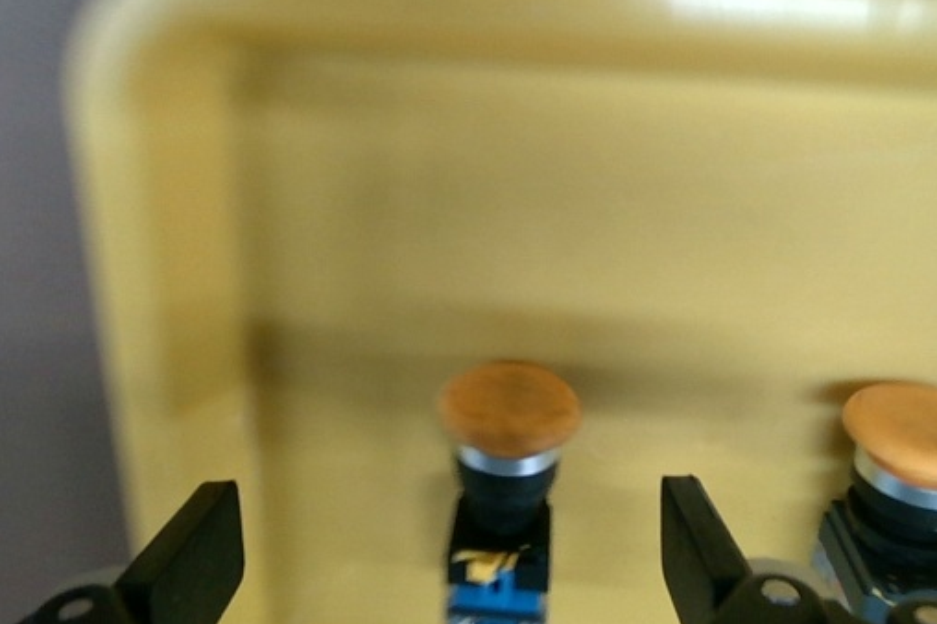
Query: what's the forward distance to the tray @ (644, 209) from the fingertips along the approach axis
(in mm)
Result: 34
Query: What's the horizontal offset of the tray @ (644, 209) from the tool tip in this view in mm? Positive means right.
Result: 50
